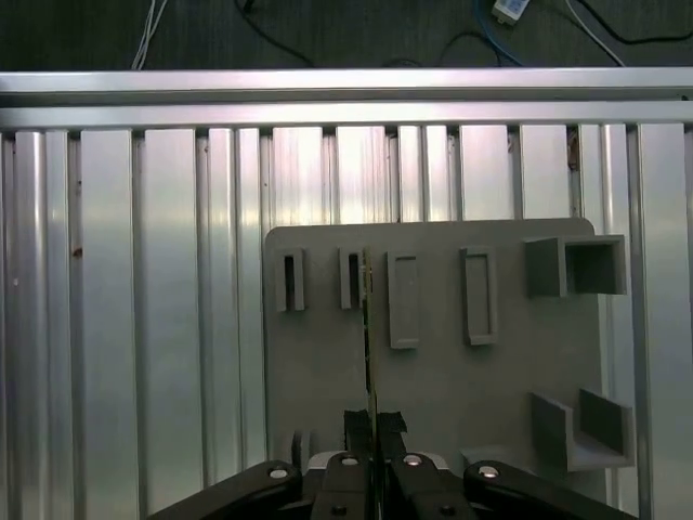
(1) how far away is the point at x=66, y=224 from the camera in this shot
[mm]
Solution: 264
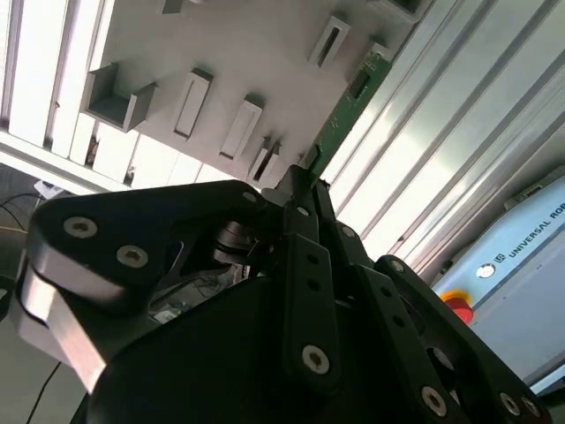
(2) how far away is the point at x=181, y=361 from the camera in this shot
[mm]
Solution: 61
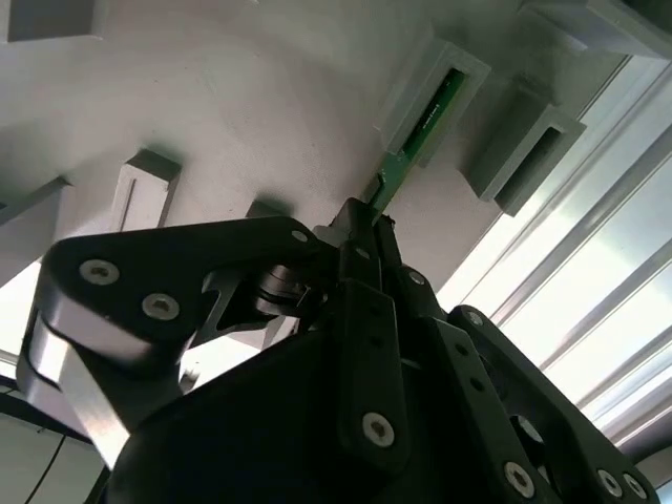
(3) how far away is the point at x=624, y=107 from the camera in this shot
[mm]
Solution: 149
